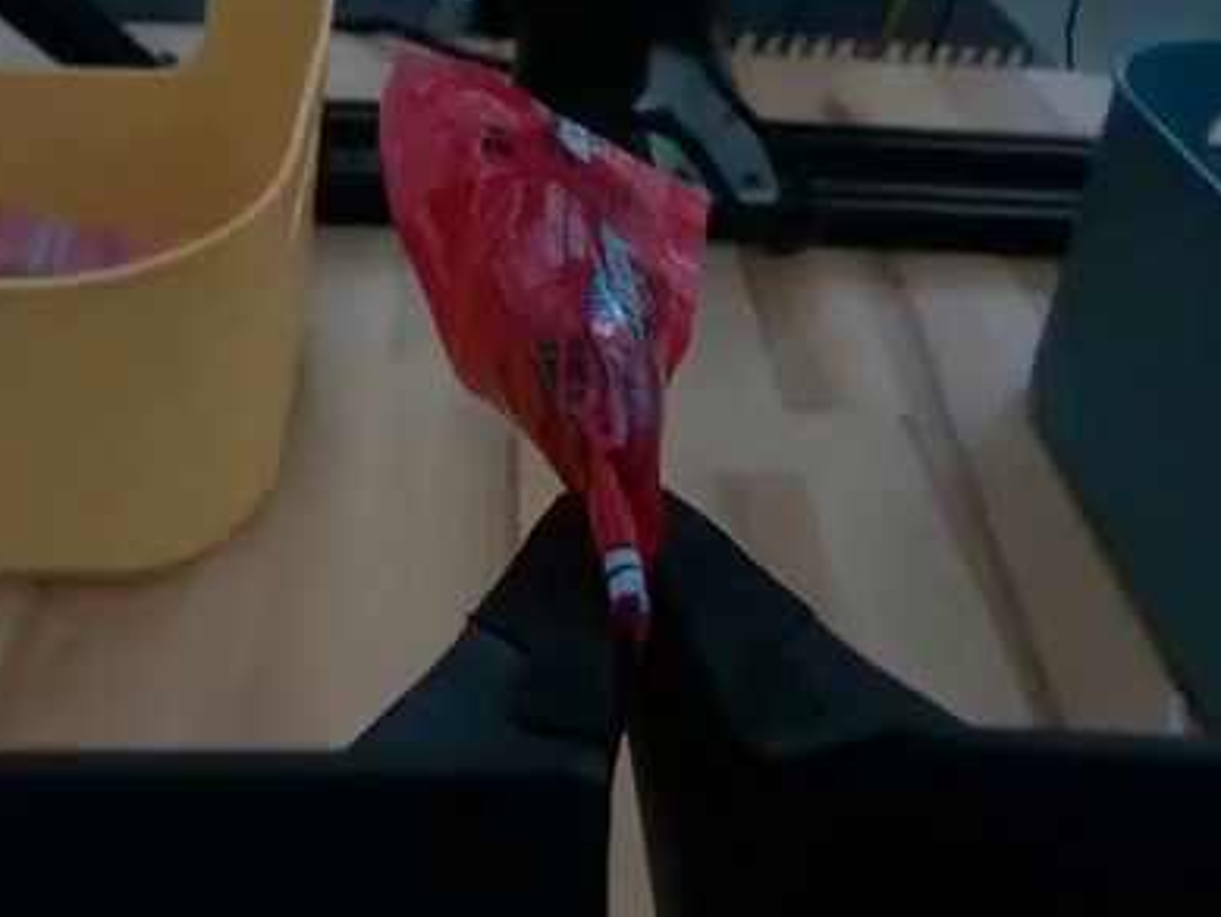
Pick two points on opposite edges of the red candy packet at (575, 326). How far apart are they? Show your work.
Real span ≈ 2.7 cm
Edge pixels: (458, 373), (697, 279)
Span in the image = sqrt((697 - 458)^2 + (373 - 279)^2) = 257 px
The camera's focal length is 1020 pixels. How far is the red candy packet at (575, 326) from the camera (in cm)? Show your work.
Distance = focal length * real span / span in the image = 1020 * 2.7 / 257 = 10.7 cm
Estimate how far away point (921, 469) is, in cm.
33.7
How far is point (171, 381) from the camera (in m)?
0.232
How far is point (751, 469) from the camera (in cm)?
33.4
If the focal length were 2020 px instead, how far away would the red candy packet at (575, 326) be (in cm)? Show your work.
Distance = focal length * real span / span in the image = 2020 * 2.7 / 257 = 21.2 cm
